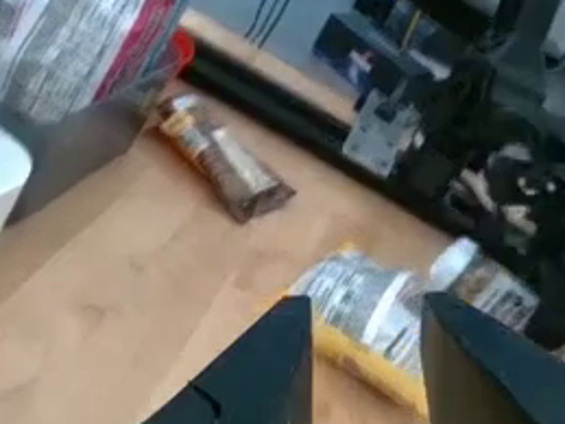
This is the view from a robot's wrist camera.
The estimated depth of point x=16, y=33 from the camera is 45.5 cm.
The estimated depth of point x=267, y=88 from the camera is 70.8 cm.
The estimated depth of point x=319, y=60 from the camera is 334.1 cm.
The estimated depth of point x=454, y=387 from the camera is 8.9 cm.
